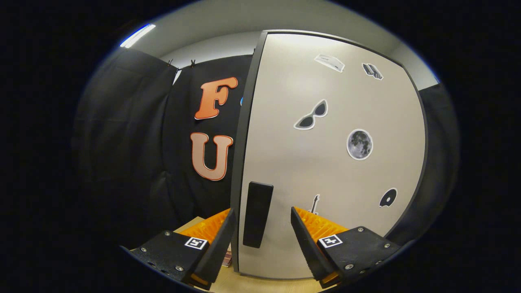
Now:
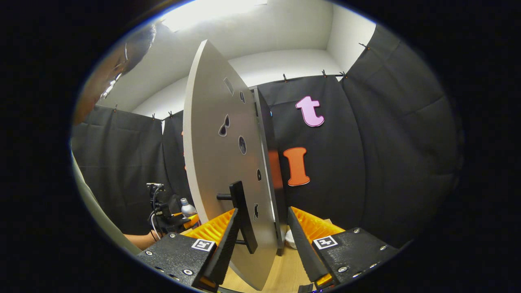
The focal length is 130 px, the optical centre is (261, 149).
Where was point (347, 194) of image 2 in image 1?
hidden
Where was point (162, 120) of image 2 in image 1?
[178, 69]
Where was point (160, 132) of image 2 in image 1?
[170, 82]
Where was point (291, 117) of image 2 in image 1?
hidden
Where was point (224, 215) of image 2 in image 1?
on the gripper
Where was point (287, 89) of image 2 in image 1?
hidden
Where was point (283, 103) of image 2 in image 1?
hidden
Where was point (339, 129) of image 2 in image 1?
hidden
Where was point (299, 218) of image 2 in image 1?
on the gripper
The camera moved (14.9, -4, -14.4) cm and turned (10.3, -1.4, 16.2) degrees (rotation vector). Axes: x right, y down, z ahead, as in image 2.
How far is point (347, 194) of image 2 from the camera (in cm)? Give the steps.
Same point in image 1: hidden, so can't triangulate
Depth by eye: about 68.3 cm
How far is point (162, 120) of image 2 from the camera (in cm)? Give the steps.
Same point in image 1: (178, 69)
Lens distortion: too large to triangulate
Depth by eye: about 102.8 cm
